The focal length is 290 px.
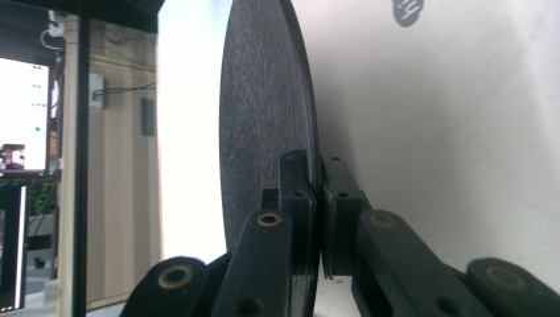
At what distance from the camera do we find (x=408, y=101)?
0.169 meters

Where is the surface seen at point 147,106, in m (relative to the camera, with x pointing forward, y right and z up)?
(1.590, -0.742, 0.292)

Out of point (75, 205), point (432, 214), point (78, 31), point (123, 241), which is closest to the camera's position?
point (432, 214)

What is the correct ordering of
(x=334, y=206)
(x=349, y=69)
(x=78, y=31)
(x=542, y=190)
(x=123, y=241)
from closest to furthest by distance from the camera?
1. (x=334, y=206)
2. (x=542, y=190)
3. (x=349, y=69)
4. (x=78, y=31)
5. (x=123, y=241)

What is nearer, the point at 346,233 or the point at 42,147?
the point at 346,233

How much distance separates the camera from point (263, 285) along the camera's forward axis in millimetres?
52

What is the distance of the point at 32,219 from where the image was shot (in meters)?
1.538

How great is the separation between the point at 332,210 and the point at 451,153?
0.106 meters

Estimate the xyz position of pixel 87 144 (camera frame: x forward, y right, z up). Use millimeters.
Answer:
(1120, -758, 55)

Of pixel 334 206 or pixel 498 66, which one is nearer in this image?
pixel 334 206

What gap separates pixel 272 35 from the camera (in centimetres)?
14.5

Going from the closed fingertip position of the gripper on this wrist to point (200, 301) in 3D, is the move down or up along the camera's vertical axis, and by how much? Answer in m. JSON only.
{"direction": "down", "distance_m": 0.019}

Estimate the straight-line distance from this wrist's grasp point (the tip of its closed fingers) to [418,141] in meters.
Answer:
0.087

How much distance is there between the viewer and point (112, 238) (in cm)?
137.0

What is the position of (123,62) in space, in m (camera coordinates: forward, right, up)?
(1.551, -0.856, 0.523)

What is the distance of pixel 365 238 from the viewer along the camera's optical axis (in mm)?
69

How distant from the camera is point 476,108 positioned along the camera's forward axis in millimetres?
142

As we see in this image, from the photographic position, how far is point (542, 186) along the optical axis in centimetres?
12.2

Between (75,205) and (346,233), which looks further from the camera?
(75,205)

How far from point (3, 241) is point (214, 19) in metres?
1.751

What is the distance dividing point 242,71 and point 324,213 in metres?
0.144

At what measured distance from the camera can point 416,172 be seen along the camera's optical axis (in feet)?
0.540

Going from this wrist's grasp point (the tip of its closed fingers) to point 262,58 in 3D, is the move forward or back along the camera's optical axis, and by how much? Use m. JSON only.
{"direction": "forward", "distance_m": 0.055}

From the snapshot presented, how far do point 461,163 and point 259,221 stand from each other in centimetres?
12.4

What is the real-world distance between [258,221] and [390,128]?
0.436 feet

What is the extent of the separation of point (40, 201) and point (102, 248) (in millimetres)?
563

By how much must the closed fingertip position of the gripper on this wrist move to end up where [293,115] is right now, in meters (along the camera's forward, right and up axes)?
(0.011, -0.004, 0.026)
